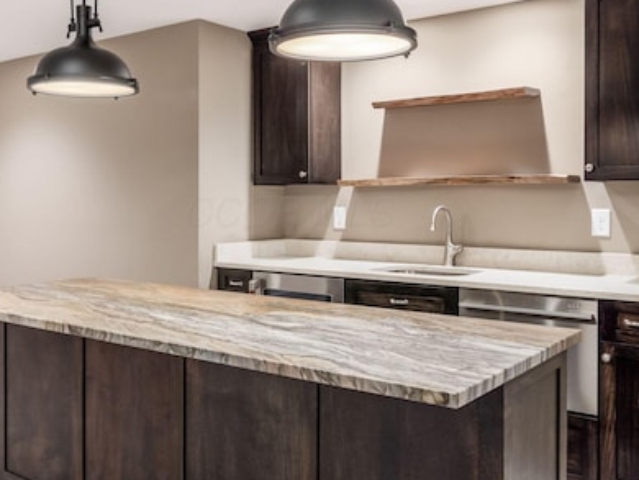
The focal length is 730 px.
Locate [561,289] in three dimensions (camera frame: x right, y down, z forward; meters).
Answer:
(1.04, 0.21, 3.21)

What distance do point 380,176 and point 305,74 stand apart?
2.56 feet

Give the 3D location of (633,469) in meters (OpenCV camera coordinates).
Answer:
(1.27, 0.93, 3.07)

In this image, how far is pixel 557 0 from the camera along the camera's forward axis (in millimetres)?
3849

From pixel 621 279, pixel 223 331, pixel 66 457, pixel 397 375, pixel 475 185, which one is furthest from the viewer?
pixel 475 185

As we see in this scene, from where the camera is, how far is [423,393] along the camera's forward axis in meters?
1.57

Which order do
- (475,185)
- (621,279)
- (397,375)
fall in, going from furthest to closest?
(475,185)
(621,279)
(397,375)

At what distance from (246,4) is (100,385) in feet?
7.56

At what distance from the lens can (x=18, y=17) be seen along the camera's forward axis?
13.9 feet

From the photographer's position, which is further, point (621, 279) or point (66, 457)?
point (621, 279)

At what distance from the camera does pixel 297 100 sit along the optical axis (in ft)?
14.6

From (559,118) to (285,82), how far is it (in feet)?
5.37

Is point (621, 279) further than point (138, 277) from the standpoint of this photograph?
No

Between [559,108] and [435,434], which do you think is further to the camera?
[559,108]

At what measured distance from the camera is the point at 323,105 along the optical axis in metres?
4.53

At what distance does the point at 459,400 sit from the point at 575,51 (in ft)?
9.21

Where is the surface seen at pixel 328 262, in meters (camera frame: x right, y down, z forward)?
(0.05, 0.14, 4.45)

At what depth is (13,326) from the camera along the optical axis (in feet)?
9.82

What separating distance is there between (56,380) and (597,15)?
2810 mm

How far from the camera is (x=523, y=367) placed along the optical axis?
1.82m

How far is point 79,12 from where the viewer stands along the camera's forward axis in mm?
2855

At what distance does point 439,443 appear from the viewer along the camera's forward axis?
1896 millimetres

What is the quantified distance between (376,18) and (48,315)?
1456 mm
